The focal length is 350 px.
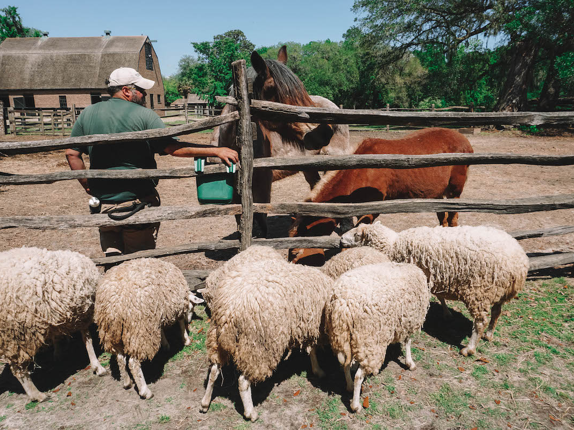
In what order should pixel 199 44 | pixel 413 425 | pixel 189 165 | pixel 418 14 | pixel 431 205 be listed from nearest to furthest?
pixel 413 425 < pixel 431 205 < pixel 189 165 < pixel 418 14 < pixel 199 44

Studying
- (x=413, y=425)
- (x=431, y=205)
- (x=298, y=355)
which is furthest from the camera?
(x=431, y=205)

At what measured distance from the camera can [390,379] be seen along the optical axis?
140 inches

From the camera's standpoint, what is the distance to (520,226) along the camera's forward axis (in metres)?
7.41

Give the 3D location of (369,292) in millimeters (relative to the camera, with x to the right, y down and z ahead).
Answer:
(747, 694, 3178)

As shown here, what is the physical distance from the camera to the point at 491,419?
306 centimetres

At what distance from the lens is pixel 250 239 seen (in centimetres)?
455

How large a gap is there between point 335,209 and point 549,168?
1305 centimetres

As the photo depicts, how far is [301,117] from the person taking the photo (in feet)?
14.3

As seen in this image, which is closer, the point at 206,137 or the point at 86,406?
the point at 86,406

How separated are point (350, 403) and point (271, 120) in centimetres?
329

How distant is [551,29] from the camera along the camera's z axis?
21.6 metres

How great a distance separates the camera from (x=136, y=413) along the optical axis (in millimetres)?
3204

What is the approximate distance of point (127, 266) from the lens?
3.67 metres

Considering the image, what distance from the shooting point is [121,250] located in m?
4.76

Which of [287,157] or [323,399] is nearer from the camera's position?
[323,399]

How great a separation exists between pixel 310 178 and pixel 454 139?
296cm

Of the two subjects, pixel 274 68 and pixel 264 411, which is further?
pixel 274 68

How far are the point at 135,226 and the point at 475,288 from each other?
4.03m

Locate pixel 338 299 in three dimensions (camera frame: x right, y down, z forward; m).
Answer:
(0.47, 0.77, 3.21)

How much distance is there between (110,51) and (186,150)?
148ft

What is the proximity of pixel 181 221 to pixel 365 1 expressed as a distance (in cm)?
2769

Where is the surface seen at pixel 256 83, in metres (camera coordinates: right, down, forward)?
(-0.48, -2.11, 5.66)
